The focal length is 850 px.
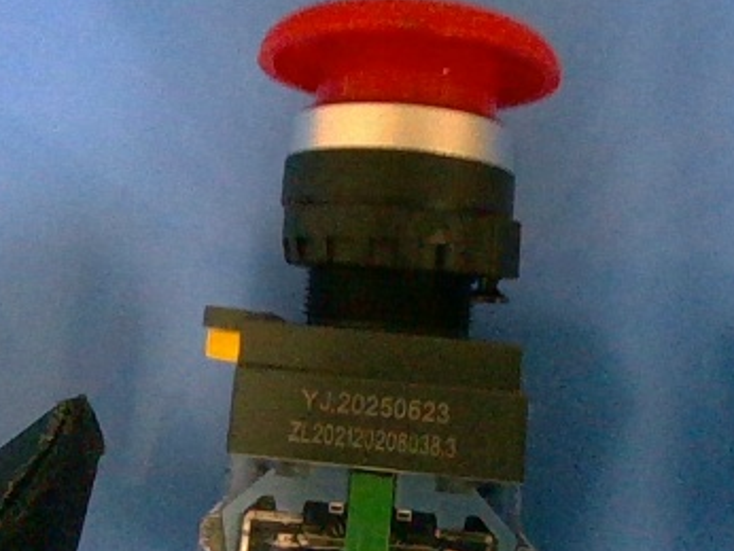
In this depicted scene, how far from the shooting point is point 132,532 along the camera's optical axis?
117mm

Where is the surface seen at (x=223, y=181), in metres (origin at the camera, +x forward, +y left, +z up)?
(0.125, 0.021, 0.014)

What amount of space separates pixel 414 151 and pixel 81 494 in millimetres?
55

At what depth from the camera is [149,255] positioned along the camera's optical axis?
0.123 m

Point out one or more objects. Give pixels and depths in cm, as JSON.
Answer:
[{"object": "button", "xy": [376, 348], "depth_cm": 9.1}]

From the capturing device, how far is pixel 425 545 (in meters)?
0.090

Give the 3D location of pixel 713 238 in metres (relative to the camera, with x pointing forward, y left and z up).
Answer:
(0.121, -0.049, 0.005)

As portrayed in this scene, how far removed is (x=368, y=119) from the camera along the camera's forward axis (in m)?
0.093

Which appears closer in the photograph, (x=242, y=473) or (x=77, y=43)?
(x=242, y=473)

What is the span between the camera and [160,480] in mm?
118

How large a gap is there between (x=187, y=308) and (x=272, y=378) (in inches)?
1.36

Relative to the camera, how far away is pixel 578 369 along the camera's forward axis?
0.391 ft

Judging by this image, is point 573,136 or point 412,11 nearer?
point 412,11

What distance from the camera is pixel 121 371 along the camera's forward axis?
0.395 ft

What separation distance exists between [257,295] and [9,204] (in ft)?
0.132

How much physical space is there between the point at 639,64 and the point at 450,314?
0.185 feet

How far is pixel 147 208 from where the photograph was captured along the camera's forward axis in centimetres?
12.4

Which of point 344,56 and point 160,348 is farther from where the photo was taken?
point 160,348
